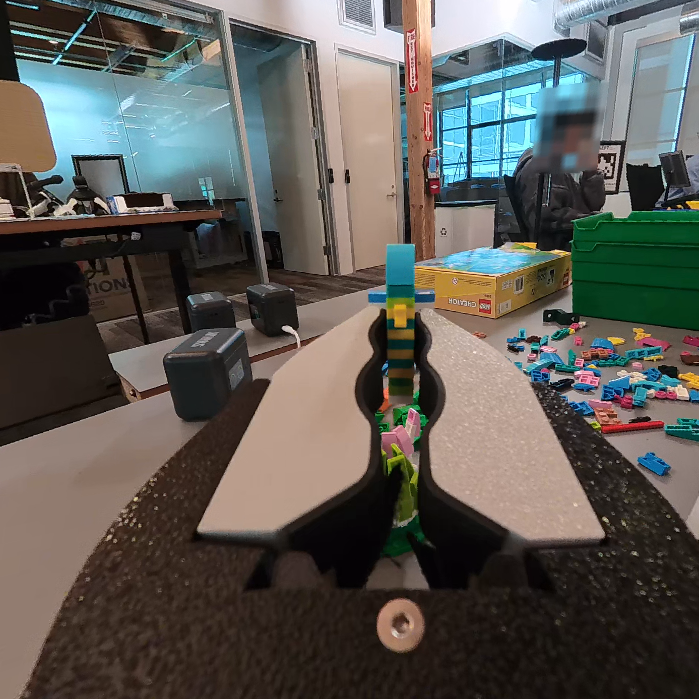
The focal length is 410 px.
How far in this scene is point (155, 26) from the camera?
3.374 meters

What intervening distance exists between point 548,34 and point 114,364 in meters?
6.063

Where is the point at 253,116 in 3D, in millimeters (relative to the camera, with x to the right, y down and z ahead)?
(-949, -2420, 4315)

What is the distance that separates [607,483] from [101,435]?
37.9 centimetres

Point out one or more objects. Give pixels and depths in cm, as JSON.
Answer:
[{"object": "yellow lego box", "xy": [489, 284], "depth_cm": 54.3}, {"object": "grey table", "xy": [17, 540], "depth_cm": 25.1}, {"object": "small striped lego build", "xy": [399, 273], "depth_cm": 10.9}]

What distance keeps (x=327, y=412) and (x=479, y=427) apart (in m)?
0.032

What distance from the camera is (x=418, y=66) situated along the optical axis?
11.066 feet

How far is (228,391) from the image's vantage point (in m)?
0.355

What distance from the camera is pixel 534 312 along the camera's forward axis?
22.55 inches

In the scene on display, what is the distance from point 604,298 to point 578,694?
1.869 feet

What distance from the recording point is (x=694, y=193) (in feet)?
9.470

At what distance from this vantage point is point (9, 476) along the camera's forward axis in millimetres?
313

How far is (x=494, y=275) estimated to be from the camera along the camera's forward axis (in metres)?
0.537

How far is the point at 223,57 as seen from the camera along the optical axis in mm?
3715

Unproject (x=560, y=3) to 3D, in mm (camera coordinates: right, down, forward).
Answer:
(2465, -4012, 4367)
